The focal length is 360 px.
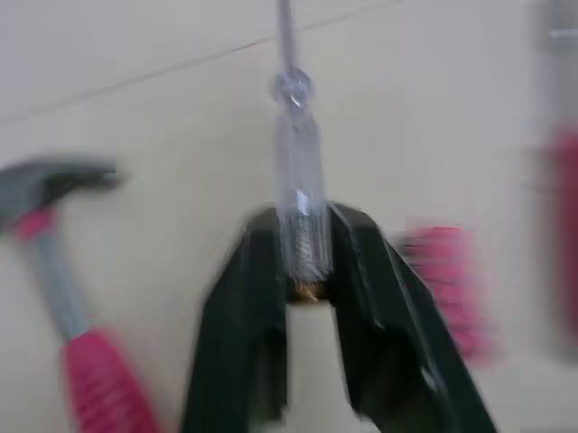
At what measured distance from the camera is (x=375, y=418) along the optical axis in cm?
6.7

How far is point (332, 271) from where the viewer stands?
7.5 cm

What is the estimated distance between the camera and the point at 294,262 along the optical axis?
0.07m

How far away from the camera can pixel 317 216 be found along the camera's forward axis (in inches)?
3.17

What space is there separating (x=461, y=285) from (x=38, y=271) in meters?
0.17

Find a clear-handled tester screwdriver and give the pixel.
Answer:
(296, 171)

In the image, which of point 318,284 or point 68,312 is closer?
point 318,284

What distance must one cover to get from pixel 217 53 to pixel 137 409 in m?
0.17

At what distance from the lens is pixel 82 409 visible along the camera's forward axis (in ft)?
0.40

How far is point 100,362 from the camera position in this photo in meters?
0.13

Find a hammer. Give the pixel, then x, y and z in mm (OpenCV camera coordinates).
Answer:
(63, 307), at (-91, 37, 140)

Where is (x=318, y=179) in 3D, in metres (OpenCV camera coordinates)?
(0.007, -0.009, 0.088)

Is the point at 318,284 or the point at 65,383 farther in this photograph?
the point at 65,383

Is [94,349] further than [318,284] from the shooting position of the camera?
Yes

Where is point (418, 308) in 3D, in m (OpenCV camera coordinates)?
(0.023, 0.016, 0.062)

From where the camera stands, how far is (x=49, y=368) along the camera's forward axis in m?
0.13

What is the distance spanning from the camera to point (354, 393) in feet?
0.22

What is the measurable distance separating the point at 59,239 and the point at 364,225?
5.54 inches

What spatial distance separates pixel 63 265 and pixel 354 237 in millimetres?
134
